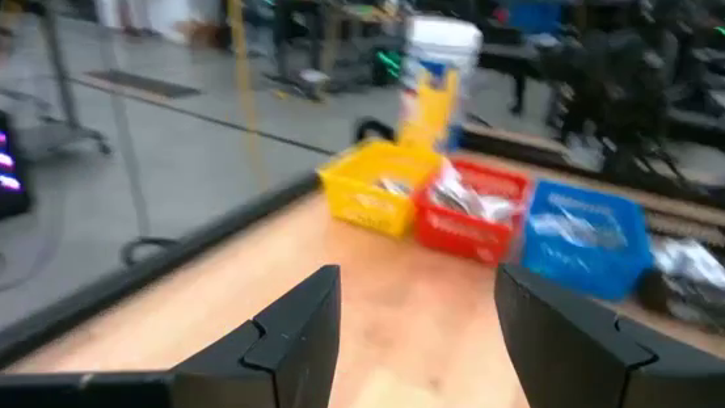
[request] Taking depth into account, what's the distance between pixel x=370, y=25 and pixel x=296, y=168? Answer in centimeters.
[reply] 282.2 centimeters.
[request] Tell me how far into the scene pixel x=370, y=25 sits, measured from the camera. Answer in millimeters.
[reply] 4893 millimeters.
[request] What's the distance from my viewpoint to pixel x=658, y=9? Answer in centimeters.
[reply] 51.2 centimeters.
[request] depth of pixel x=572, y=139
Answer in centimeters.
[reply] 80.3 centimeters.
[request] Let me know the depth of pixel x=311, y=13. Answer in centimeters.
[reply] 450.8 centimeters.
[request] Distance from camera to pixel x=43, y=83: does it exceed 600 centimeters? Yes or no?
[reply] No.
